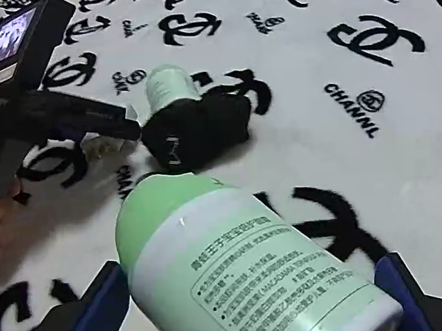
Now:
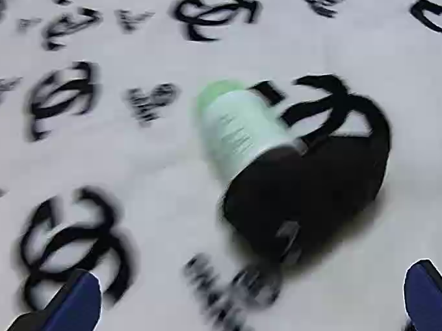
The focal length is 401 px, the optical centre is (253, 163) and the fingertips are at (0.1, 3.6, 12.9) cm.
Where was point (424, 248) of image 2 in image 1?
[266, 170]
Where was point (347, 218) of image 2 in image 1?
[225, 149]
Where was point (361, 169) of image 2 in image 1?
[230, 113]
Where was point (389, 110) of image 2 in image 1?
[276, 91]
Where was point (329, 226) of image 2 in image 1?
[212, 152]
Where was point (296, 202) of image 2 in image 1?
[183, 128]
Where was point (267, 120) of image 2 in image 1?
[186, 85]
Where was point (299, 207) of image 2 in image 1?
[185, 131]
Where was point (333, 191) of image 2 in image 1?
[204, 123]
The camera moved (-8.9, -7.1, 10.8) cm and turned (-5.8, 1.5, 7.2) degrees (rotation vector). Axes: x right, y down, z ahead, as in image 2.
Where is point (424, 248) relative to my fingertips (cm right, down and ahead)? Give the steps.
Match in image 1: (266, 170)
Lens distortion: too large to triangulate
Depth by eye ≈ 18.9 cm
Right of the camera ≈ 8.8 cm
Down from the camera ≈ 4.4 cm
Offset = (right, down, depth) − fingertips = (8.8, 4.4, 18.9) − (0.1, 3.6, 12.9) = (8.7, 0.8, 6.0) cm
Between the fingers? no
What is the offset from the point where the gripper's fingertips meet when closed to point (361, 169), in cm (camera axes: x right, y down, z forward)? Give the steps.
Match in image 1: (230, 113)
Lens distortion: small
With the camera's turn undone = (230, 113) rotated by (5.8, -1.5, -7.2) degrees = (210, 75)
Parallax in x = 210 − 361 = -151 px
Pixels from centre = 210 − 253 = -43 px
Depth = (focal length × move right − pixels from centre × move ahead) / parallax = (401 × (-8.9) − (-43) × 10.8) / (-151) = (-3568.9 − (-464.4)) / (-151) = -3104.5 / (-151) = 20.6 cm
Right of the camera ≈ 5.7 cm
Down from the camera ≈ 0.3 cm
Offset = (right, down, depth) − fingertips = (5.7, 0.3, 20.6) − (0.1, 3.6, 12.9) = (5.6, -3.3, 7.7) cm
Between the fingers? no
